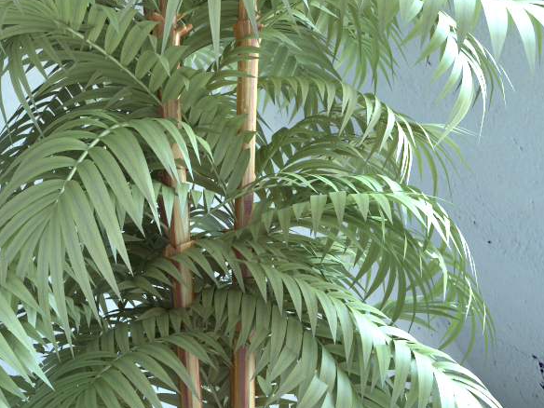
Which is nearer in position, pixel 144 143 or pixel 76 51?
pixel 76 51

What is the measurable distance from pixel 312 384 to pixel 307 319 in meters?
0.09

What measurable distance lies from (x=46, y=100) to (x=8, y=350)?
1.43 meters

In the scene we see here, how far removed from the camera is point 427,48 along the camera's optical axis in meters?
0.77

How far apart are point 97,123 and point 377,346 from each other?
1.14 feet

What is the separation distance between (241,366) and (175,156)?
0.26m

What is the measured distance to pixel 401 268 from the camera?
1019 mm

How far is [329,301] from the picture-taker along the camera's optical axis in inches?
33.3

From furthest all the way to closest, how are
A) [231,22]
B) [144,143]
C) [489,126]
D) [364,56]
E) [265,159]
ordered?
[489,126] > [364,56] > [265,159] > [231,22] > [144,143]

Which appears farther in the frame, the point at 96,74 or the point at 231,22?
the point at 231,22

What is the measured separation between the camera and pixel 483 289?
245 centimetres

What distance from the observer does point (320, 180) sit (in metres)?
0.98

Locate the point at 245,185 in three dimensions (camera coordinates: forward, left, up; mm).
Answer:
(941, 31, 21)

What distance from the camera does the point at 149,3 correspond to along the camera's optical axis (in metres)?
0.95

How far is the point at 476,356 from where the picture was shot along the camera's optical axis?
2754mm

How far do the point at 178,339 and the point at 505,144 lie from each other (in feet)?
4.34

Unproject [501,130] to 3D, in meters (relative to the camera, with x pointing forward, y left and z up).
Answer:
(1.94, -0.53, 0.17)

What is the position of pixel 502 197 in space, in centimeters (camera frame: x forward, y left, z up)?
(211, -58, 2)

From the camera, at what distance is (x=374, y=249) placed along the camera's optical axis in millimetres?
1059

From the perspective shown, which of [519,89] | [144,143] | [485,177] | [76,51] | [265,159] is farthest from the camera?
[485,177]

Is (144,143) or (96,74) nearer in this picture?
(96,74)

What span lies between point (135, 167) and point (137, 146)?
41 mm

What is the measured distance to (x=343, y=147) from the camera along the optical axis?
3.60ft
